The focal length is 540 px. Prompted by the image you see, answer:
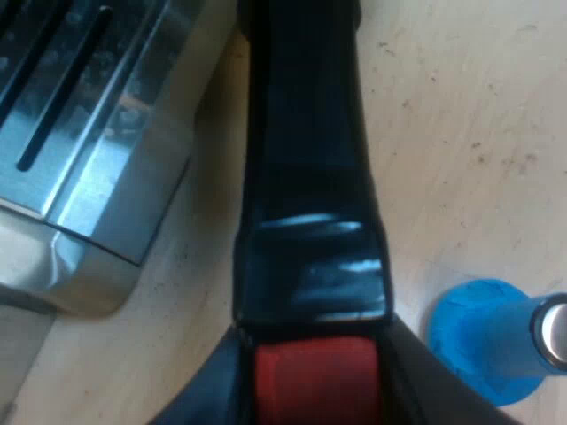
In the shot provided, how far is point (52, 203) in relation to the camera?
17.7cm

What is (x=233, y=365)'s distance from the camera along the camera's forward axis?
0.09 m

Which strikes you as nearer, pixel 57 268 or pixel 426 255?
pixel 57 268

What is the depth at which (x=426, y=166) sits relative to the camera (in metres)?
0.25

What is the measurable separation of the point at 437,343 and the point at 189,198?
121mm

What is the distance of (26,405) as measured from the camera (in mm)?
214

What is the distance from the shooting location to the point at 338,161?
0.10 metres

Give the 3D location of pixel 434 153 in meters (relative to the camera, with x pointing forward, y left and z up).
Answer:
(0.250, -0.067, 0.034)

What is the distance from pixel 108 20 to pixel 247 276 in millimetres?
145

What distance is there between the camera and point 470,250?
24.0 cm

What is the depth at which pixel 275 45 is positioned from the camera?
106 mm

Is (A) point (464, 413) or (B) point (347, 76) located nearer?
(A) point (464, 413)

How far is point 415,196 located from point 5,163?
0.16 m

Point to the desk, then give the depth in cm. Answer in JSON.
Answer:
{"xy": [461, 132], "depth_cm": 25.3}

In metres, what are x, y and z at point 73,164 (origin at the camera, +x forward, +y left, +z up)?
(0.181, 0.072, 0.021)

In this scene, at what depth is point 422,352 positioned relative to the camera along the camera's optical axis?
94mm

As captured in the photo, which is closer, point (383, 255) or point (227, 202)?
point (383, 255)

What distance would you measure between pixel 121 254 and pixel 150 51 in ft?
0.24
